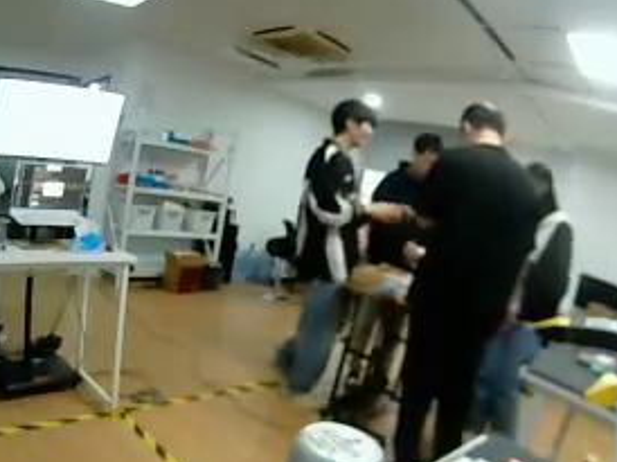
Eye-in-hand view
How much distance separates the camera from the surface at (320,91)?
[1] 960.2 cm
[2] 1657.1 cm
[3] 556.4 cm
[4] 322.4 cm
[3]
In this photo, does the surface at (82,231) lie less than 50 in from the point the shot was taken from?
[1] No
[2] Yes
[1]
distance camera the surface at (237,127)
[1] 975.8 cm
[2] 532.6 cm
[2]
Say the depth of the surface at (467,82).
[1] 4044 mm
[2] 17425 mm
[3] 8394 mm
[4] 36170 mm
[1]
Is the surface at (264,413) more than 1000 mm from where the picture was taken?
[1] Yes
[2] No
[1]
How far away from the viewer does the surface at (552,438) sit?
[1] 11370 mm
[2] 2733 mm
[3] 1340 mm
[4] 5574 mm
[2]
